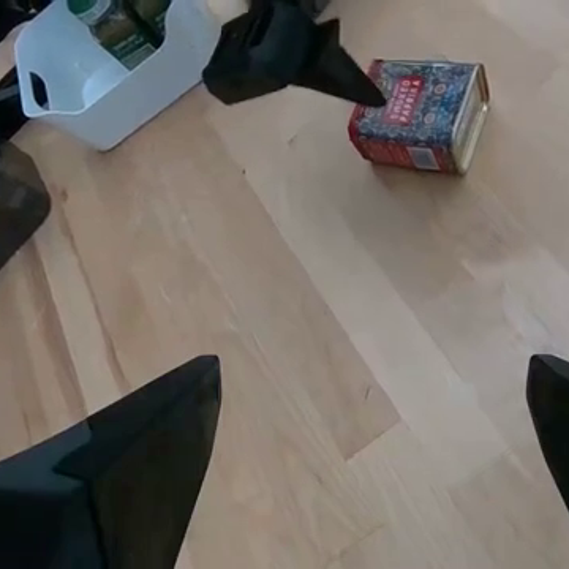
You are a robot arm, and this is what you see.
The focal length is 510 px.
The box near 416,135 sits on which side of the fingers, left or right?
right
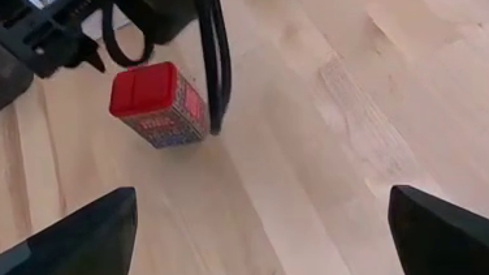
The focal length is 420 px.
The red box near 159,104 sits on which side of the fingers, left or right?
left
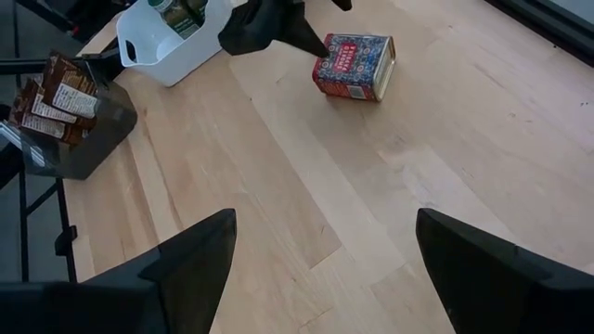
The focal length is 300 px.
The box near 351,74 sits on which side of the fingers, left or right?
right
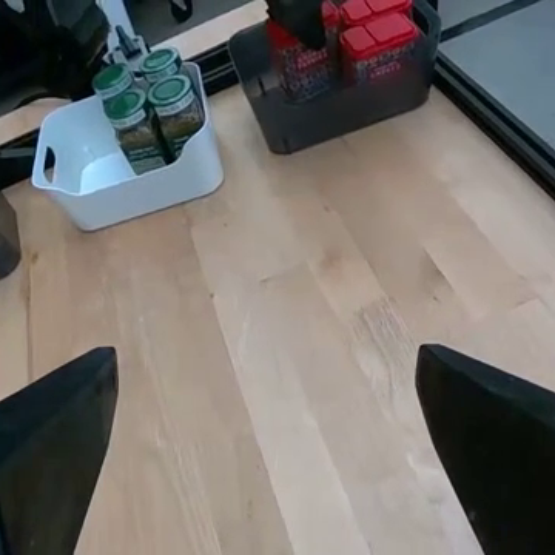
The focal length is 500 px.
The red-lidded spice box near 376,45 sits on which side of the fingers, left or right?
right
